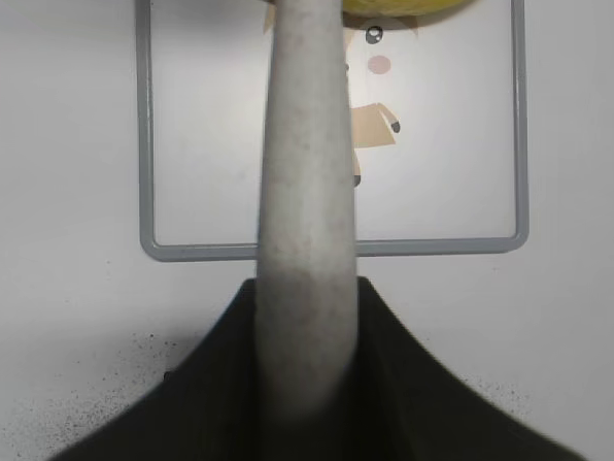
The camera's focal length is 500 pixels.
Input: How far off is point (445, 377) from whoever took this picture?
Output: 7.9 cm
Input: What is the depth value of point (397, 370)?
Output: 8.0 cm
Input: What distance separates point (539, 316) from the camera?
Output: 30.2 cm
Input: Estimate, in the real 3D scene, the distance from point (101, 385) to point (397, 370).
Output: 25.2 cm
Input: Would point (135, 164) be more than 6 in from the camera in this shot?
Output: yes
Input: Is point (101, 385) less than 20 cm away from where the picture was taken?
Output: no
